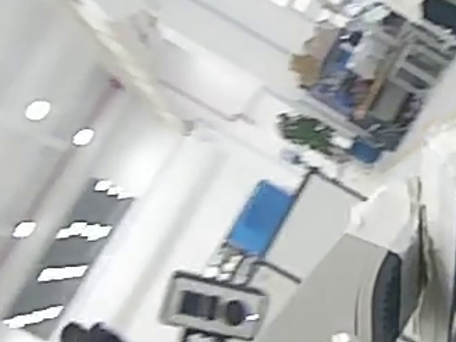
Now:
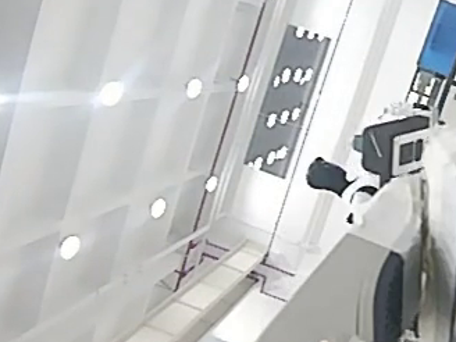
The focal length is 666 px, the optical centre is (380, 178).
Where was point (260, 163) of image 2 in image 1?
[22, 321]
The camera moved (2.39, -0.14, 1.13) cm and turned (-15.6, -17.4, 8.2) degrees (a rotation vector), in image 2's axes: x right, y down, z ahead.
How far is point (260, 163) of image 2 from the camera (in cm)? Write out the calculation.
In image 1: (22, 321)
Lens distortion: too large to triangulate
Estimated depth ~ 660.2 cm
